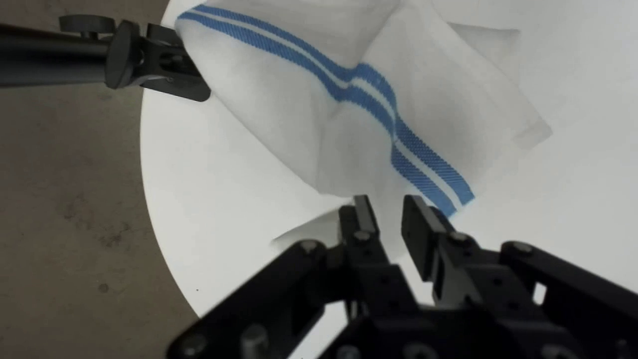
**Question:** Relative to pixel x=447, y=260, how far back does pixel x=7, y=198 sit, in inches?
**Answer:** around 46.6 inches

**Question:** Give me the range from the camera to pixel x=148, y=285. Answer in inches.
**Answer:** around 56.2 inches

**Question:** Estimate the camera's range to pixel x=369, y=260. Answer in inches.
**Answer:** around 4.6 inches

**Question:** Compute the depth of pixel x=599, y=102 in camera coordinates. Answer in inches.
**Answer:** around 19.9 inches

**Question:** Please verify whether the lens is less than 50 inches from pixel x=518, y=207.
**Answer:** yes

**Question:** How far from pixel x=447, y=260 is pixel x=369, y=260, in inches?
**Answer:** around 1.0 inches

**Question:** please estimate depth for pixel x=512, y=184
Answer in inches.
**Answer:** around 21.0 inches

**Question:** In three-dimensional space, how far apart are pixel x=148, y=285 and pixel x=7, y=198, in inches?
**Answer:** around 22.7 inches

